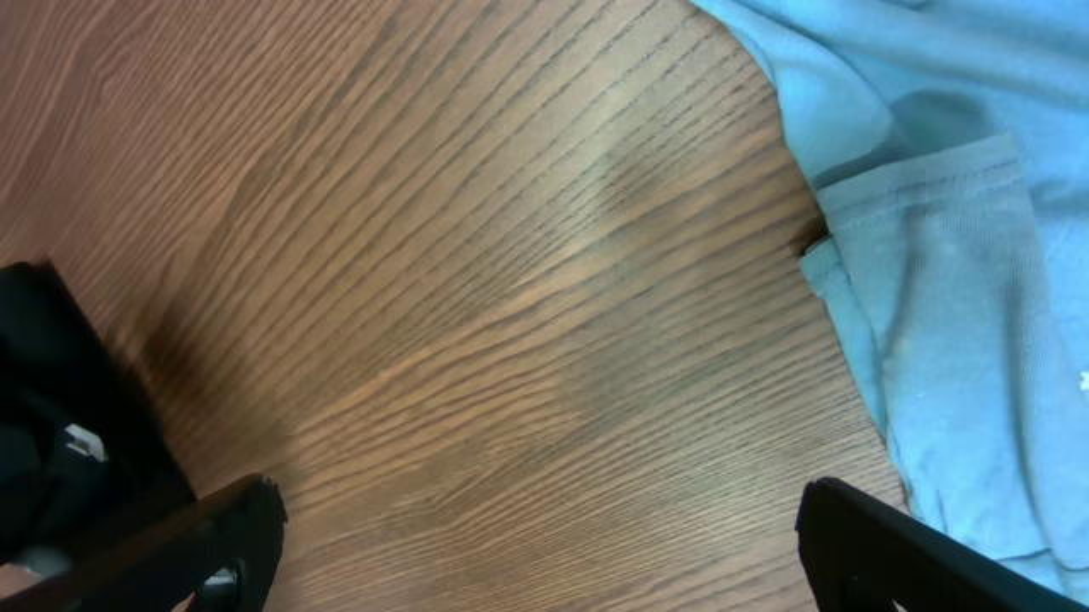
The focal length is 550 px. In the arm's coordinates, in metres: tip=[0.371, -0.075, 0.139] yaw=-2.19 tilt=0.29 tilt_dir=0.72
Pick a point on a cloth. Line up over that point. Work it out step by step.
Cloth: at (931, 87)
Going straight down, the gripper lands at: (641, 267)
Gap right in the image ≈ 0.088 m
Gap up in the image ≈ 0.069 m
Image right, in the arm's axes = (cos(yaw), sin(yaw)) = (cos(-2.19), sin(-2.19)) = (-0.580, -0.814)
Image up, in the arm's axes = (-sin(yaw), cos(yaw)) = (0.814, -0.580)
Move = gap right × image right + gap up × image up = 0.088 × (-0.580, -0.814) + 0.069 × (0.814, -0.580) = (0.005, -0.112) m
Goal = tip + move = (0.371, -0.075) + (0.005, -0.112) = (0.376, -0.187) m
Length of the move = √(0.005² + (-0.112)²) = 0.112 m
Lined up before moving (within 0.02 m)? 0.112 ≥ 0.02, so no
